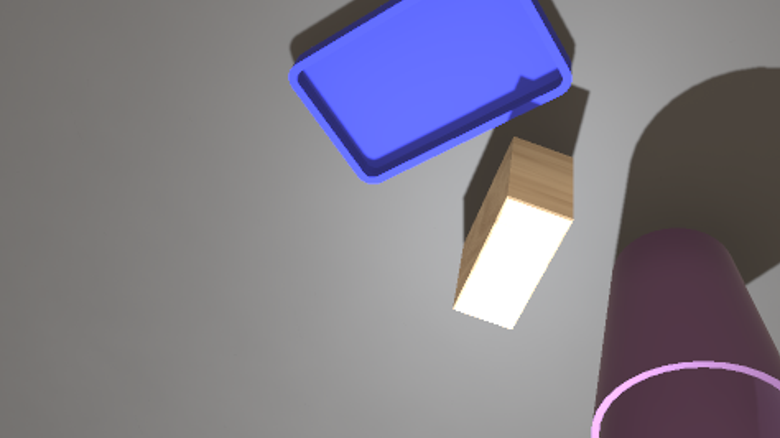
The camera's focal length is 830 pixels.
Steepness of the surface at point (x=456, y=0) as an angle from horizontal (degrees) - 0°
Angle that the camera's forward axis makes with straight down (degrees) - 36°
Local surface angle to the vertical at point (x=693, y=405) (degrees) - 7°
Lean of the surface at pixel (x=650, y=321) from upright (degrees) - 7°
